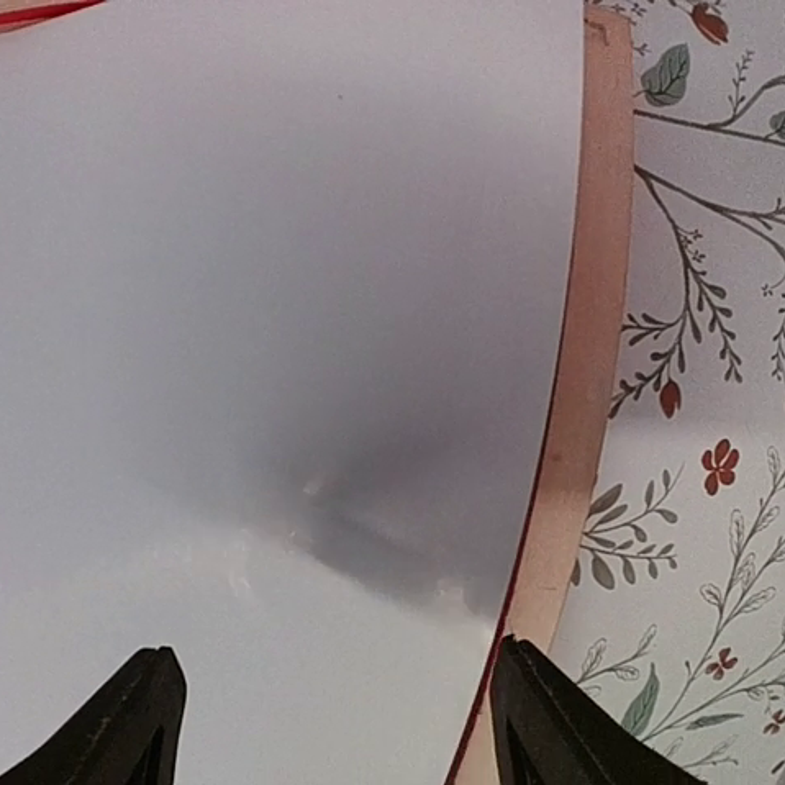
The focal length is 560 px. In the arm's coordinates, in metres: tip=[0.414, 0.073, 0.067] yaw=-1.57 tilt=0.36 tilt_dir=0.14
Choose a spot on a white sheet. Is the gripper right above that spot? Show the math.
White sheet: at (153, 266)
Where the gripper would land: (342, 557)
Gap right in the picture ≈ -0.051 m
Gap up in the picture ≈ 0.084 m
Picture right, in the arm's axes = (cos(yaw), sin(yaw)) = (cos(-1.57), sin(-1.57)) = (0.001, -1.000)
Picture up, in the arm's axes = (-sin(yaw), cos(yaw)) = (1.000, 0.001)
Move = gap right × picture right + gap up × picture up = -0.051 × (0.001, -1.000) + 0.084 × (1.000, 0.001) = (0.084, 0.051) m
Target = tip + move = (0.414, 0.073) + (0.084, 0.051) = (0.498, 0.124) m
Distance to move = √(0.084² + 0.051²) = 0.098 m
Lined up (within 0.02 m)? 0.098 ≥ 0.02, so no
